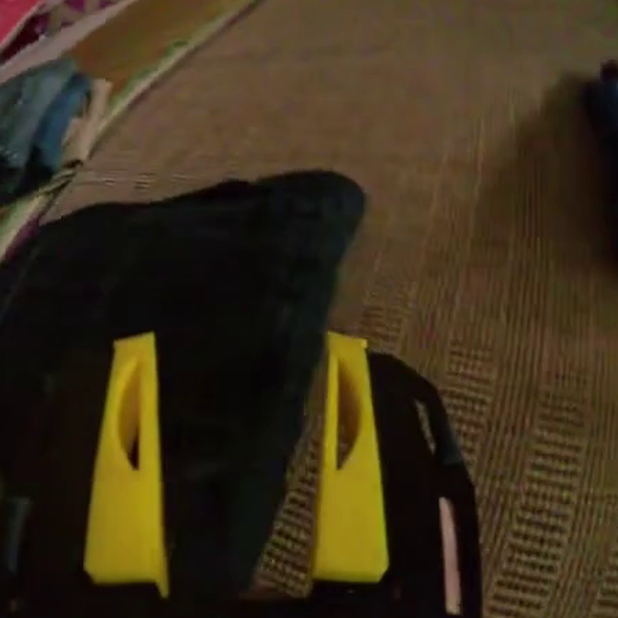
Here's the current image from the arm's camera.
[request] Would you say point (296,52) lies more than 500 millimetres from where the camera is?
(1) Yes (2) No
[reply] 1
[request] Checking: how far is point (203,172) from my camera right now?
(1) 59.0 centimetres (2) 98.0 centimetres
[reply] 1
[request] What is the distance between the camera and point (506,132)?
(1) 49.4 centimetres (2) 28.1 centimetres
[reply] 1
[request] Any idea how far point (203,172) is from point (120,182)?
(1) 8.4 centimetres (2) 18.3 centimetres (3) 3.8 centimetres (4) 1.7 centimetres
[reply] 2
